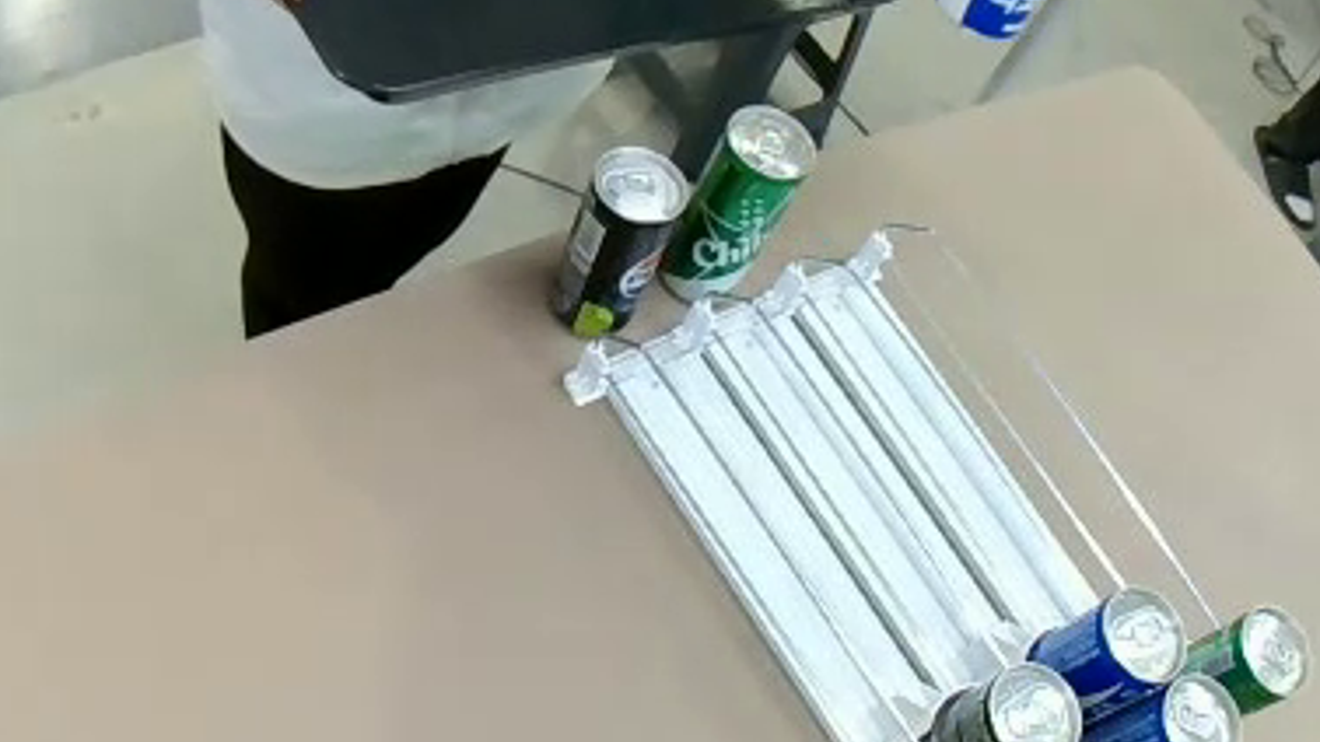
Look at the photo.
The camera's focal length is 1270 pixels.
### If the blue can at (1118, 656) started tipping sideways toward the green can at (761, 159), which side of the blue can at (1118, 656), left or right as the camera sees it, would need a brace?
Left.

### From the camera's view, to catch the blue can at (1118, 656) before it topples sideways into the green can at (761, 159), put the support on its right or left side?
Left.

